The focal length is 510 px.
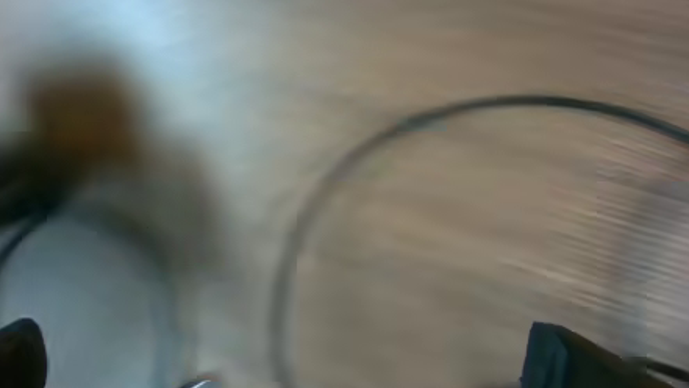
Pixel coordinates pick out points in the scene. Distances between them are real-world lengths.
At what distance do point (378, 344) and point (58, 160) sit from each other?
188 mm

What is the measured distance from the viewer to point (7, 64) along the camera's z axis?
257 millimetres

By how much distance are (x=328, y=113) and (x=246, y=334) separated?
11.1 cm

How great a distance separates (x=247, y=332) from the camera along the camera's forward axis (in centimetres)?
24.0

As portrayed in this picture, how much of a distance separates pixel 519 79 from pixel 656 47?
52mm

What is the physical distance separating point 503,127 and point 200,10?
15.2cm

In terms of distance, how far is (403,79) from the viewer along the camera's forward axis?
0.739 ft

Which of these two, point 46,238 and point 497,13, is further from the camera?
point 46,238

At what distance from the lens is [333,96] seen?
230mm

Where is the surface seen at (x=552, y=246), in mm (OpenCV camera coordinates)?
(84, 21, 219)

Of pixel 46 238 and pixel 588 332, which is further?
pixel 46 238

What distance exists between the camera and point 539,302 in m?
0.220

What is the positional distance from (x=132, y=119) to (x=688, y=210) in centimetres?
24.7

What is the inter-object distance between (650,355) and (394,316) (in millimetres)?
99

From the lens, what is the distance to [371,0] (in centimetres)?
22.6

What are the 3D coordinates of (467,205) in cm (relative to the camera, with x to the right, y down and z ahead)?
(5.2, 0.5, 22.3)

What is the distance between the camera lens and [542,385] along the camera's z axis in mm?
98

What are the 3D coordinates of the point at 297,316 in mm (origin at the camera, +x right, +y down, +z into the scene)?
(-22, 56, 236)

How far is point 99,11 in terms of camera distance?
0.811 ft

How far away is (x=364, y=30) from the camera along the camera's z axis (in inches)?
8.94
